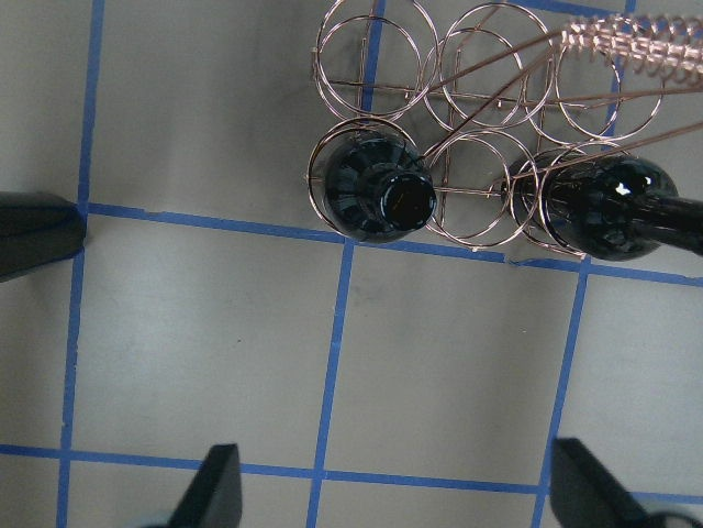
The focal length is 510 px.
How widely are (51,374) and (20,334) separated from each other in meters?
0.046

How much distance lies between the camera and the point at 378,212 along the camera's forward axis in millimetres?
233

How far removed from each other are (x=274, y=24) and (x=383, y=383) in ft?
1.147

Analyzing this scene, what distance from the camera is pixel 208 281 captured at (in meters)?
0.476

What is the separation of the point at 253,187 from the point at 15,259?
194 mm

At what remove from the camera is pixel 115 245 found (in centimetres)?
46.5

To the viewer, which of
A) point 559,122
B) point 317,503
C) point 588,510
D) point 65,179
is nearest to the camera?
point 588,510

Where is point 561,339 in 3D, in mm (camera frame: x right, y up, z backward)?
(206, -80, -513)

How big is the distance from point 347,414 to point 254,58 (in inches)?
13.62

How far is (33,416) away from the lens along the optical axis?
47.9 cm

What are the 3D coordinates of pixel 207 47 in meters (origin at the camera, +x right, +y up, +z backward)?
(-0.133, 0.188, -0.448)

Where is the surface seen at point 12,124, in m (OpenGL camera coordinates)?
(-0.304, 0.119, -0.444)

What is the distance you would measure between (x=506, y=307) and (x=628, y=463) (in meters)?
0.223

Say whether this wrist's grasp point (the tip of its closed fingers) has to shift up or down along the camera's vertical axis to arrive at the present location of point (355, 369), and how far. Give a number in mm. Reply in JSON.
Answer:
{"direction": "down", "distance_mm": 46}

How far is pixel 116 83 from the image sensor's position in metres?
0.446

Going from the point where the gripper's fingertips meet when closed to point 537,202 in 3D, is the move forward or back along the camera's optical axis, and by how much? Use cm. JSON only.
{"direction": "forward", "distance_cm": 22.3}

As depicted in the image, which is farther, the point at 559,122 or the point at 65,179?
the point at 559,122

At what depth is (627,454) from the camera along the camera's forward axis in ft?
1.760

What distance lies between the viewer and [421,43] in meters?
0.464

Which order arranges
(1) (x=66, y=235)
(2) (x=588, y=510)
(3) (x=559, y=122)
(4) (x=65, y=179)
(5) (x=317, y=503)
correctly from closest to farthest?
(2) (x=588, y=510), (1) (x=66, y=235), (4) (x=65, y=179), (3) (x=559, y=122), (5) (x=317, y=503)

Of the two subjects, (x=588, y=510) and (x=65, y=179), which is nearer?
(x=588, y=510)

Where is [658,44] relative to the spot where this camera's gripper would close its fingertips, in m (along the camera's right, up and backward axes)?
(0.087, 0.130, -0.005)

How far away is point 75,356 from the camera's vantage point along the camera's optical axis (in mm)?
475

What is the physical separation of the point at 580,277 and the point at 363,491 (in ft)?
1.008

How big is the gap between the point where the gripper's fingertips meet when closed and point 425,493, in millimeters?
409

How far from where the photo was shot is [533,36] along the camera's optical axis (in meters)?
0.471
